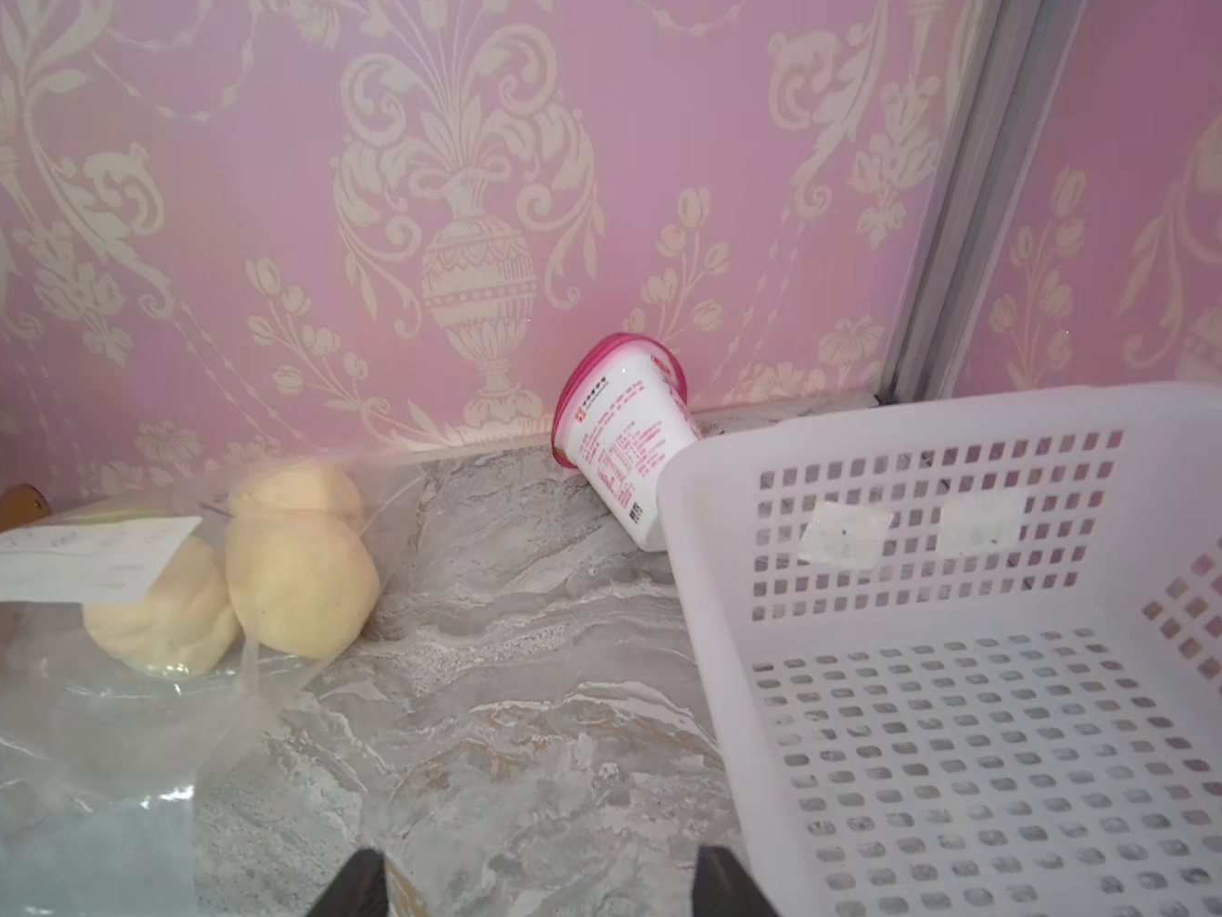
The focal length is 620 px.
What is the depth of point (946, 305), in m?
0.44
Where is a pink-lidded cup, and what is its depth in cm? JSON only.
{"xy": [624, 432], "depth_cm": 36.3}
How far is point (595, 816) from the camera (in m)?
0.28
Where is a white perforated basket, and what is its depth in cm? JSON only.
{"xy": [988, 710], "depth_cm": 28.0}
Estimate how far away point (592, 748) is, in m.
0.30
